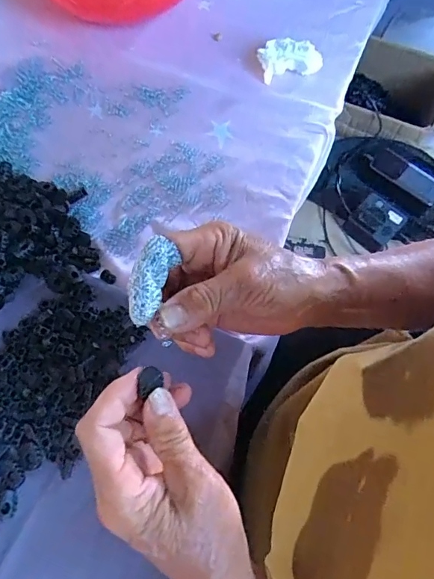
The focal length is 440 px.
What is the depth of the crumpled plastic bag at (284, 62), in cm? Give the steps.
Opposite edges: (260, 66), (320, 53)
True size ≈ 7.3 cm
Apparent size = sqrt((320 - 260)^2 + (66 - 53)^2) = 61 px
Distance from the camera = focal length * true size / apparent size = 440 * 7.3 / 61 = 52.7 cm
